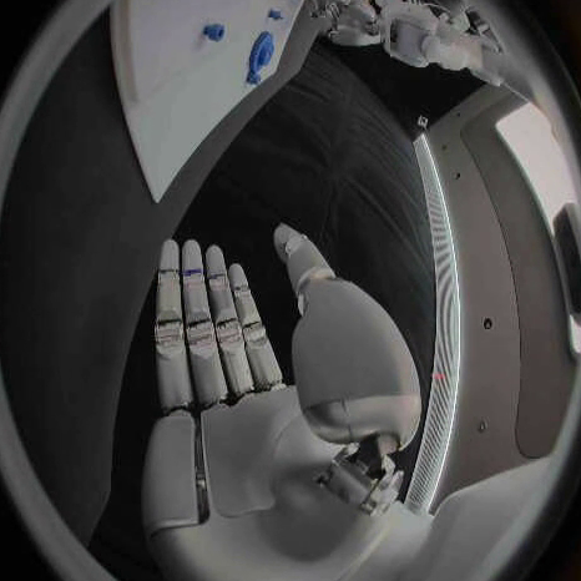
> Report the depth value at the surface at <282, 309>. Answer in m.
Roughly 0.708 m.
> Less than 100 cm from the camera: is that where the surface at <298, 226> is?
Yes.
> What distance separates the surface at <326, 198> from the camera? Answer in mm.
Roughly 964 mm.
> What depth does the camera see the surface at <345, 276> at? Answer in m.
Roughly 0.934 m.
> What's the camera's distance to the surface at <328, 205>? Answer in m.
Roughly 0.963 m.
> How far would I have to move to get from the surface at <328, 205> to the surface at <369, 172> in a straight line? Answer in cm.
Roughly 76.5 cm.
